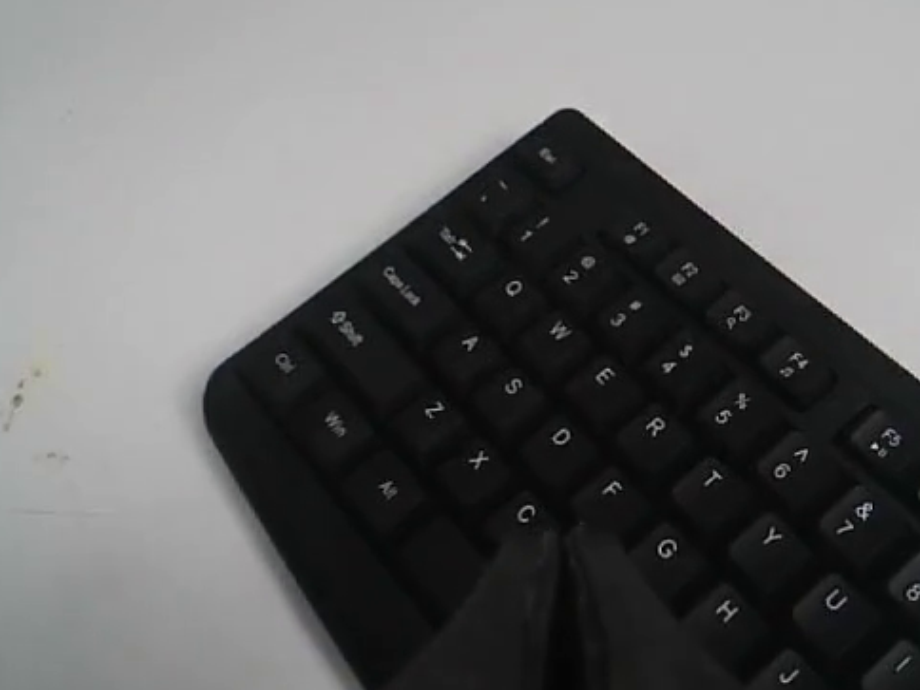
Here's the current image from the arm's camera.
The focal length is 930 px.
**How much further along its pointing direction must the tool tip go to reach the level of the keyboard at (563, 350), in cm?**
12.7 cm

